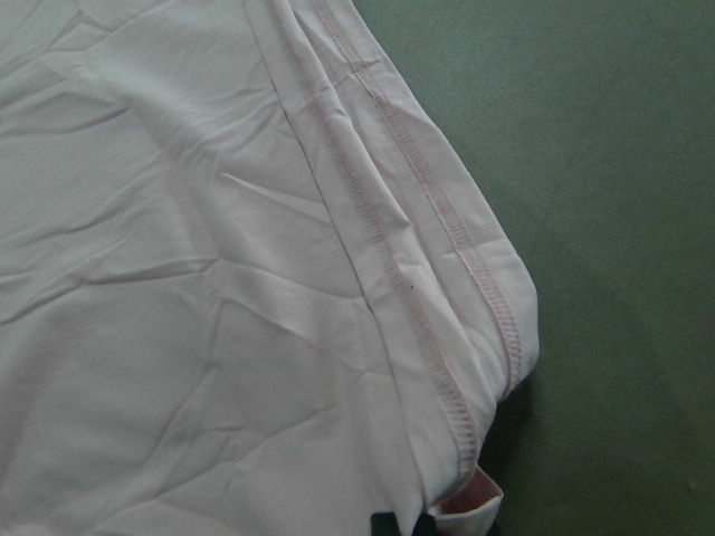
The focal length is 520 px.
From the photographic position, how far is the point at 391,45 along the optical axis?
27.1cm

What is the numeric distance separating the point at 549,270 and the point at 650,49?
0.118 meters

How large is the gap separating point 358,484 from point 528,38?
21.9 cm

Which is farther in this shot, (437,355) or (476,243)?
(476,243)

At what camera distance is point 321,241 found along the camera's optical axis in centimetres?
23.6

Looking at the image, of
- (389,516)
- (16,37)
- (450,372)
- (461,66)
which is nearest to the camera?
(389,516)

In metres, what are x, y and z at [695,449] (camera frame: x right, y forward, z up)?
(0.120, 0.183, -0.065)

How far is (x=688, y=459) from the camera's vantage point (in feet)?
0.598

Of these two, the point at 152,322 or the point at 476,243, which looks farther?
the point at 152,322

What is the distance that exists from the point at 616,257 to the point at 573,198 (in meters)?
0.031

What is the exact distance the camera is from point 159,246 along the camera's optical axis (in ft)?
0.857

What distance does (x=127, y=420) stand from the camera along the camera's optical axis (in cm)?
23.4

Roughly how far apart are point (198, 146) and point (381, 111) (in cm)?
10.3

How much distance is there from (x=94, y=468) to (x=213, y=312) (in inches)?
3.37

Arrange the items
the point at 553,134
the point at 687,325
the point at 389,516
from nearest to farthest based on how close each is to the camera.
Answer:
the point at 389,516
the point at 687,325
the point at 553,134

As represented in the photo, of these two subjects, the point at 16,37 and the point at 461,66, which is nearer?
the point at 461,66

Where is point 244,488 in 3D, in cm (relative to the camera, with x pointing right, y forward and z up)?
(-4.7, 21.0, -9.0)

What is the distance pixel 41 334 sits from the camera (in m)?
0.259

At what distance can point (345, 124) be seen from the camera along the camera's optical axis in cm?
23.9

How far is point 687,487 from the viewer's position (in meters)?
0.180

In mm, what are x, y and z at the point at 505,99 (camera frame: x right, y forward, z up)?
(70, 245, 79)

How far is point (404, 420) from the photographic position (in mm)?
175

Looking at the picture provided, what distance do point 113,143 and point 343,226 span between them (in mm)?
156
